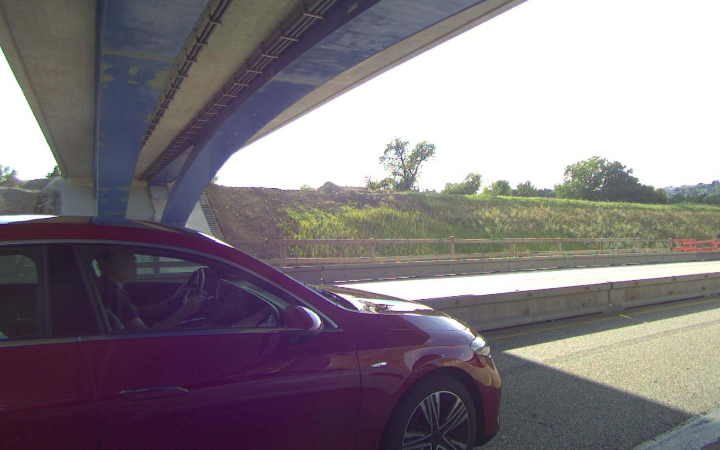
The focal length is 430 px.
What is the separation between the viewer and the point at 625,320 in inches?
269

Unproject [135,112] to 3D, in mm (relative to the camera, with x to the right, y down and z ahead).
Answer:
(-9679, -4658, 17915)

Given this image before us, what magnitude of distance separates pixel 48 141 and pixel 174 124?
10144 millimetres

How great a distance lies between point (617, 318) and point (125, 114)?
18947 millimetres

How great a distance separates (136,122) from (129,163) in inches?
284

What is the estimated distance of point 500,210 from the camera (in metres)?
70.6

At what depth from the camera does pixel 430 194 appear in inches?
2639

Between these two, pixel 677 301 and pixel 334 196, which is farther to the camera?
pixel 334 196

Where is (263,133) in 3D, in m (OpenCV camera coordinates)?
(-6.27, -5.74, 27.38)

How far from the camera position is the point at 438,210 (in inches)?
2459

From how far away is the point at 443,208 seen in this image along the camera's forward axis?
63.6 meters

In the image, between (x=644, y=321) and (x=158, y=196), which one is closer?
(x=644, y=321)

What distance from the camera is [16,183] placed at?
4209 centimetres

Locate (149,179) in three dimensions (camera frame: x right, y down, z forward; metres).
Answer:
(-23.02, -4.78, 45.62)

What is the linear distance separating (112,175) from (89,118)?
605 cm

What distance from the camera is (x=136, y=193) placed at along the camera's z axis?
142 ft

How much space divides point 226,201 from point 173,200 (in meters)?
13.3

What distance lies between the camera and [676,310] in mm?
7690

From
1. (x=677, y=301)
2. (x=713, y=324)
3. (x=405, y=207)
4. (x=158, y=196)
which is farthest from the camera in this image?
(x=405, y=207)

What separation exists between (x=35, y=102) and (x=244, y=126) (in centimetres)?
915

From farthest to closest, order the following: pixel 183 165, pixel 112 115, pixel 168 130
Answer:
pixel 183 165 > pixel 168 130 > pixel 112 115

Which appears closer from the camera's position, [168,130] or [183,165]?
[168,130]

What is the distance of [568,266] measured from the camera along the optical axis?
1717 cm
